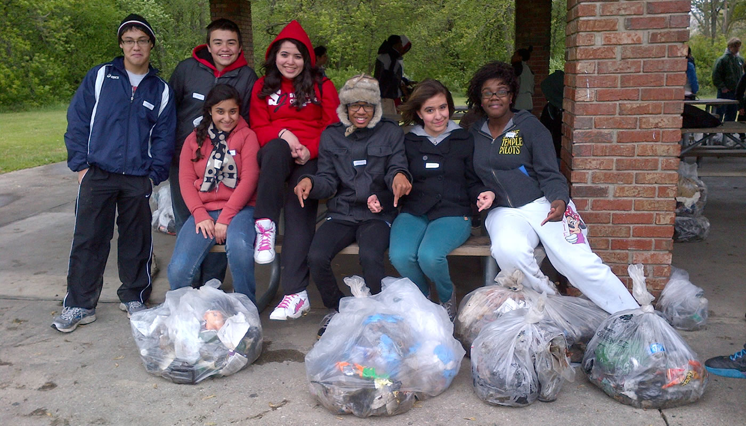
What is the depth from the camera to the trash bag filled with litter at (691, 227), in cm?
571.9
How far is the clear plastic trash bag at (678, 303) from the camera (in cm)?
382.2
